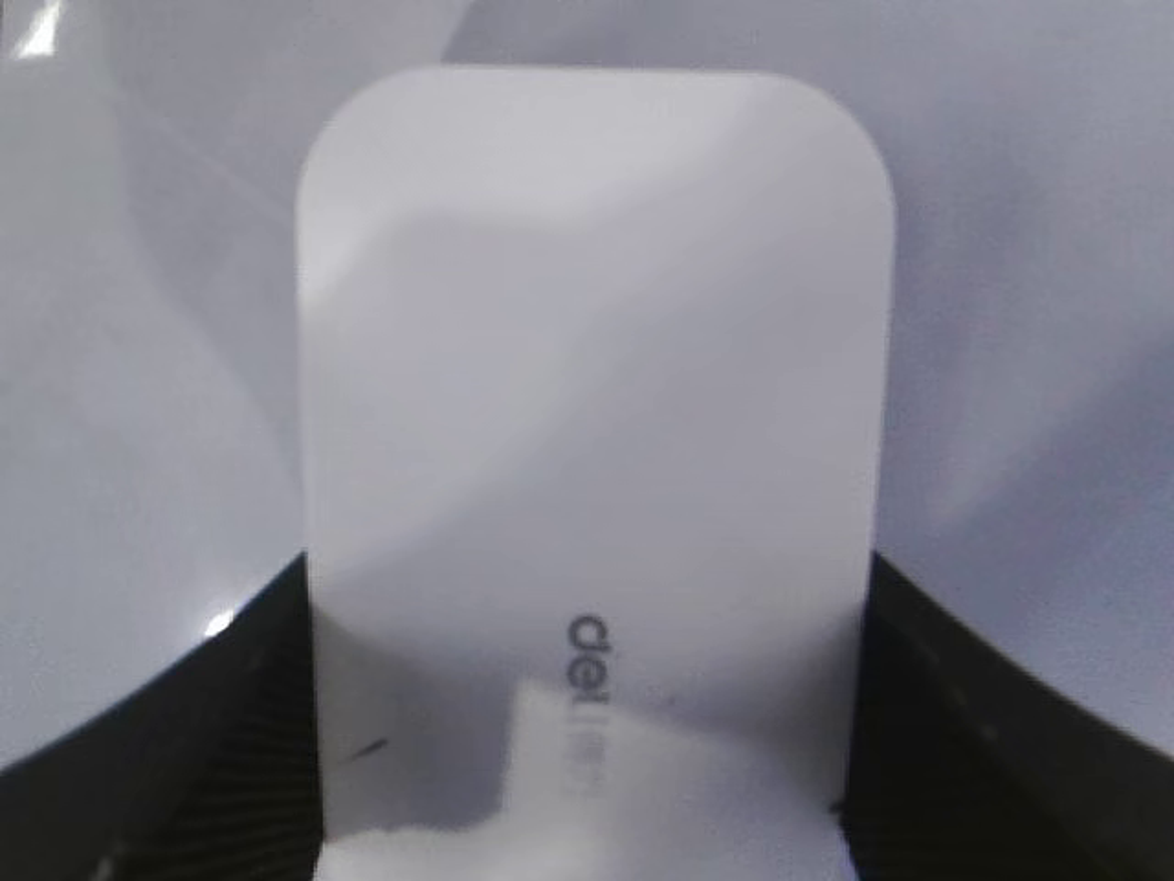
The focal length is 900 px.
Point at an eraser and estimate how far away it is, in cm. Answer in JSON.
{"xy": [587, 459], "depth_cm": 9.3}
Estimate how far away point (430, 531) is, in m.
0.095
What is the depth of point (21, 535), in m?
0.139
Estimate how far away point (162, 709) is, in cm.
7.7
